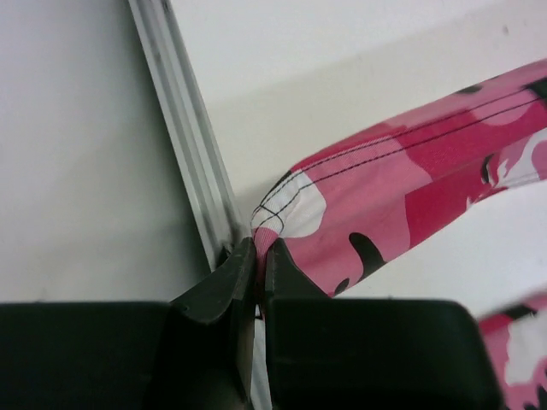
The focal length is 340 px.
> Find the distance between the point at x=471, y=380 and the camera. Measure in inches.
1.2 in
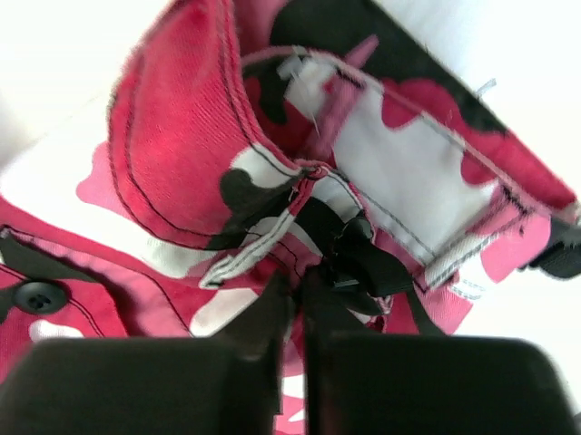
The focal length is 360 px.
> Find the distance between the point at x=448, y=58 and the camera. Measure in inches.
4.9 in
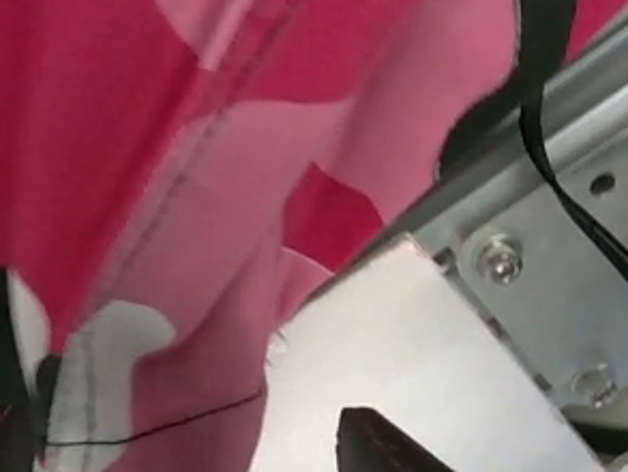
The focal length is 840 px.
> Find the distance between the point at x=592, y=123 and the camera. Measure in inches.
8.5 in
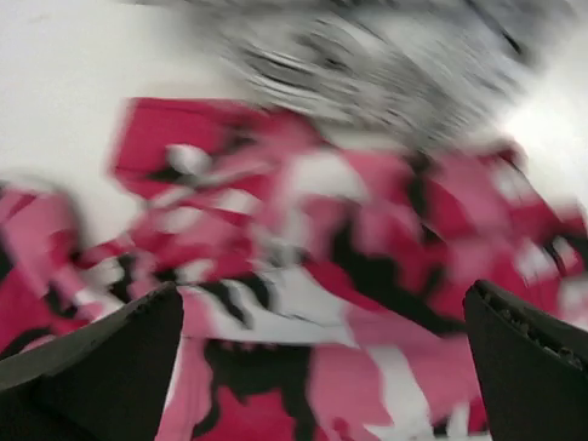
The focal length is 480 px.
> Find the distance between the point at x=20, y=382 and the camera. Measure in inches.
3.2 in
